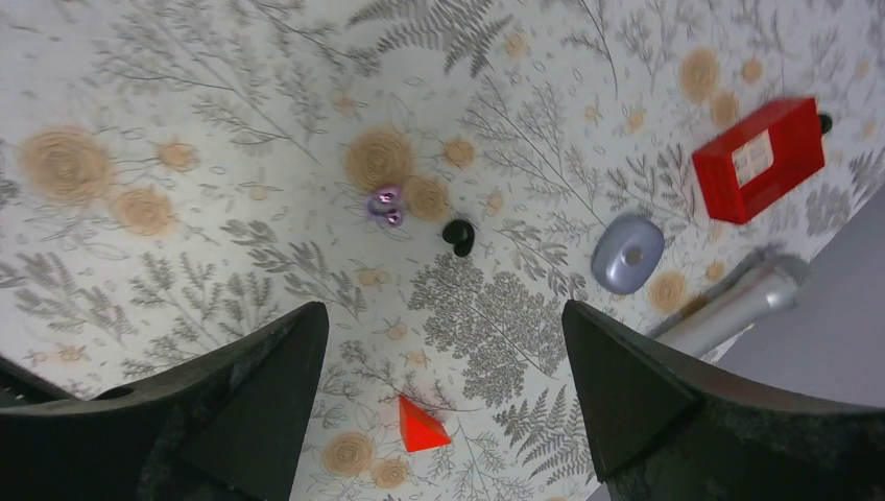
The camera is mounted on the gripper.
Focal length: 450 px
<question>What lateral offset do the fingertips have to make up to be aligned with the small black earbud @ x=459, y=234? Measure in millimeters. Use a full sentence.</question>
<answer>The arm's lateral step to align the jaws with the small black earbud @ x=459, y=234 is 10 mm to the right.</answer>
<question>In gripper-forward terms, how far away is the purple earbud @ x=382, y=209 from the tips? Measure in millimeters. Use a full sentence.</question>
<answer>Ignoring sideways offset, the purple earbud @ x=382, y=209 is ahead of the fingertips along the tool axis by 137 mm.</answer>
<question>What's the approach distance from the fingertips to the small black earbud @ x=459, y=234? Measure in millimeters. Use a full sentence.</question>
<answer>The small black earbud @ x=459, y=234 lies ahead of the gripper tips, along the gripper axis, by 134 mm.</answer>
<question>Would you need to slide right to line up with the purple earbud @ x=382, y=209?</question>
<answer>No</answer>
